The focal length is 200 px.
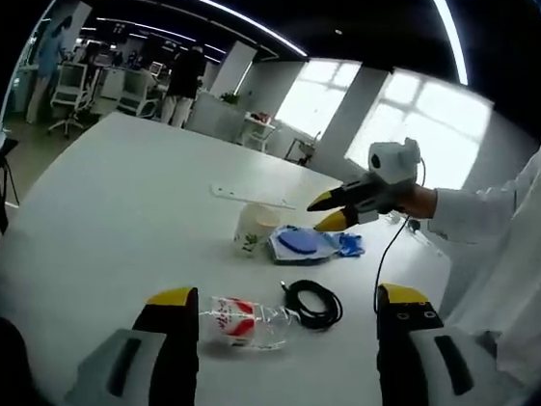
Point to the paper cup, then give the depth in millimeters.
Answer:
(256, 230), 333 millimeters

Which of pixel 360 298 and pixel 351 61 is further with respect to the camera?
pixel 351 61

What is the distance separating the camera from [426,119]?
1.916 meters

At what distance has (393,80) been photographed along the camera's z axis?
7.597 ft

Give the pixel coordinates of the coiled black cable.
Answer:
(311, 304)

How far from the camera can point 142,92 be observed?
6.351 ft

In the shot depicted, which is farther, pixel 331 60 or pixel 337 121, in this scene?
pixel 331 60

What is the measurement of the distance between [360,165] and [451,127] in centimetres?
148.8

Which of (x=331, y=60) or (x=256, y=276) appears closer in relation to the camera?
(x=256, y=276)

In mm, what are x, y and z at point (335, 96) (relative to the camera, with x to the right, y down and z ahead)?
(1163, -1968, 3261)

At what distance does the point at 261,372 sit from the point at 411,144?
359 mm

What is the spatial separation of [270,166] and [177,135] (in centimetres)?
47.1

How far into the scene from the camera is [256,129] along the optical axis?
356.2 cm

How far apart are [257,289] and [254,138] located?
112.49 inches

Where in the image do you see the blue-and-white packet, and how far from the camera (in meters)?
[306,244], 0.465 meters

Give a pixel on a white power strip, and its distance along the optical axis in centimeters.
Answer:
[252, 196], 60.1 centimeters

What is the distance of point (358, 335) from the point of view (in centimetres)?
28.0

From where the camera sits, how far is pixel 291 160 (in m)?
3.450

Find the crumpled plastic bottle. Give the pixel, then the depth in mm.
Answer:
(241, 320), 185 mm

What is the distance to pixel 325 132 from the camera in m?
3.308

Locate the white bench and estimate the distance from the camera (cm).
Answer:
(119, 202), 30.8 cm

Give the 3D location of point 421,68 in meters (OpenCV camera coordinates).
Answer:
(2.170, -1.985, 1.857)

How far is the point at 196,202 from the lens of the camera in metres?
0.440
